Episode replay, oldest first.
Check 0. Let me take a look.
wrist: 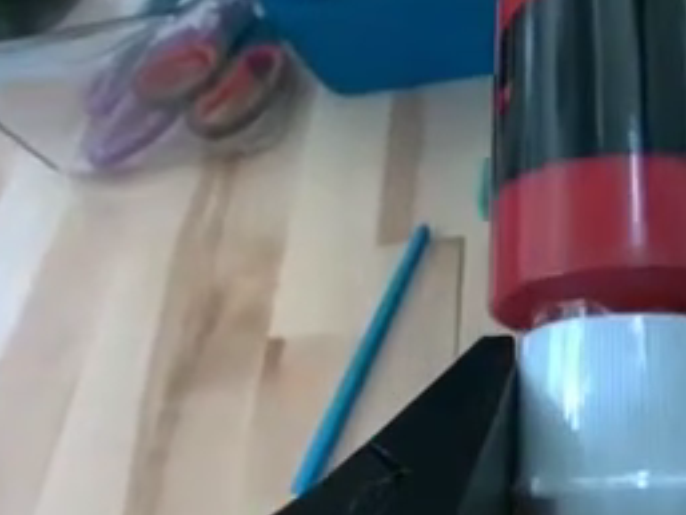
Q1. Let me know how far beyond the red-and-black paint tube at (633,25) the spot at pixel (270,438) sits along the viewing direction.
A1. The spot at pixel (270,438) is farther by 27.7 centimetres.

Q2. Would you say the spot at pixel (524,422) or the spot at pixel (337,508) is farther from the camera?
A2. I'd go with the spot at pixel (524,422).

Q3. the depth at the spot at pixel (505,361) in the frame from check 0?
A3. I'd say 9.6 centimetres.

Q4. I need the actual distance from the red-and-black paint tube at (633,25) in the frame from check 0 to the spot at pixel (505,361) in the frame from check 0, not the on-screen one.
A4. Roughly 4.1 centimetres.

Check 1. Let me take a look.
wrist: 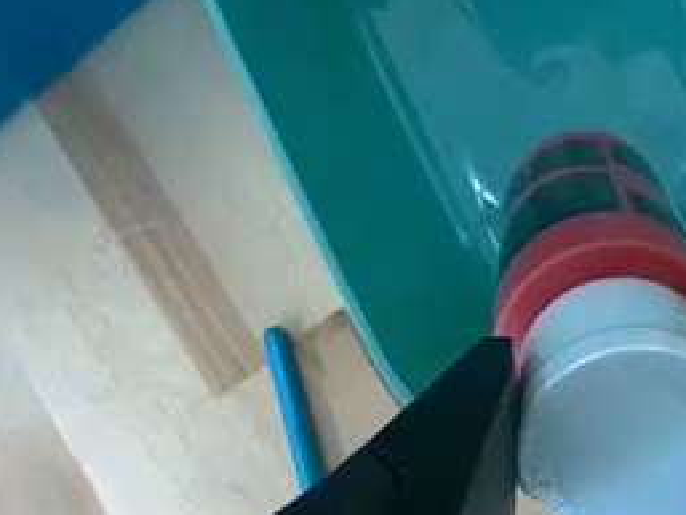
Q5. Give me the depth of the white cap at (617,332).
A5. The white cap at (617,332) sits about 8.9 centimetres away.

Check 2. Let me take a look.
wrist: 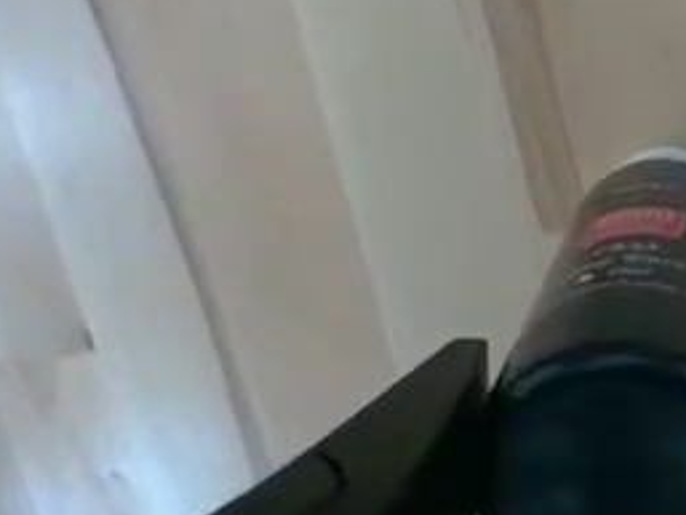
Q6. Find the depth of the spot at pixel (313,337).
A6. Depth: 22.0 centimetres.

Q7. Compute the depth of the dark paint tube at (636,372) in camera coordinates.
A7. Close to 7.8 centimetres.

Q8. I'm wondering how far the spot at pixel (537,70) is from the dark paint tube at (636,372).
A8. roughly 10.7 centimetres

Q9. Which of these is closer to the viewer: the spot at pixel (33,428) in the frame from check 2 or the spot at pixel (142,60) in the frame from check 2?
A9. The closer one is the spot at pixel (142,60) in the frame from check 2.

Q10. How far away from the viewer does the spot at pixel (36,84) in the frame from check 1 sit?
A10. 26.3 centimetres from the camera.

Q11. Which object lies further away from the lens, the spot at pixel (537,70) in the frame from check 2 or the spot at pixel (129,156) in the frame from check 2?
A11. The spot at pixel (129,156) in the frame from check 2 is the more distant one.

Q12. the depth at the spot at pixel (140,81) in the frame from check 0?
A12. It's roughly 43.5 centimetres from the lens.

